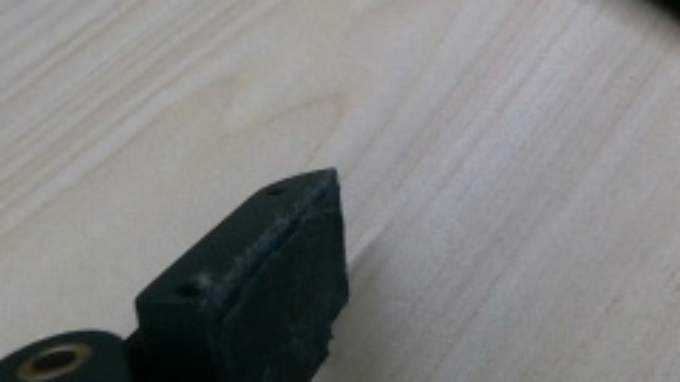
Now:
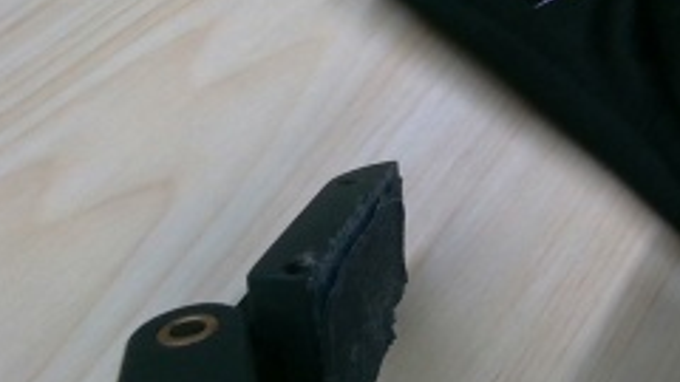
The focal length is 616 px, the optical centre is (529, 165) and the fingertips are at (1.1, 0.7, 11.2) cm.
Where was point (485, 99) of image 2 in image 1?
[638, 14]
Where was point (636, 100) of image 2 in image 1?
out of view
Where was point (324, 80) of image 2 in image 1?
[477, 3]
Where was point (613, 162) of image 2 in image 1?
out of view
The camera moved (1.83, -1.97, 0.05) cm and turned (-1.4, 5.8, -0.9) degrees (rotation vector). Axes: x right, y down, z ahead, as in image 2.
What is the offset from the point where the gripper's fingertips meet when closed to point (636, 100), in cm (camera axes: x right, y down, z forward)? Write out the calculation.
Match in image 1: out of view, so can't triangulate
Depth ≈ 11.5 cm
Right of the camera = (x - centre x) × depth / focal length = (636 - 529) × 11.5 / 616 = 2.0 cm
Down from the camera = (y - centre y) × depth / focal length = (100 - 165) × 11.5 / 616 = -1.2 cm
From the fingertips = (right, down, depth) - fingertips = (2.0, -1.2, 11.5) - (1.1, 0.7, 11.2) = (0.9, -1.9, 0.3) cm
Would the fingertips close on that exact spot? maybe
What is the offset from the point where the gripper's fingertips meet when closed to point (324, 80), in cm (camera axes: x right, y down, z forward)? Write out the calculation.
Match in image 1: (477, 3)
Lens distortion: small
With the camera's turn undone = (477, 3) rotated by (1.4, -5.8, 0.9) degrees = (416, -17)
Disparity in y = -17 - 80 = -97 px
Pixels from centre = -17 - 165 = -182 px
Depth = (focal length × move down - pixels from centre × move ahead) / disparity = (616 × (-1.97) - (-182) × 0.05) / (-97) = (-1213.52 - (-9.1)) / (-97) = -1204.42 / (-97) = 12.4 cm
Right of the camera = (x - centre x) × depth / focal length = (324 - 529) × 12.4 / 616 = -4.1 cm
Down from the camera = (y - centre y) × depth / focal length = (80 - 165) × 12.4 / 616 = -1.7 cm
From the fingertips = (right, down, depth) - fingertips = (-4.1, -1.7, 12.4) - (1.1, 0.7, 11.2) = (-5.2, -2.4, 1.2) cm
Would the fingertips close on that exact spot? no
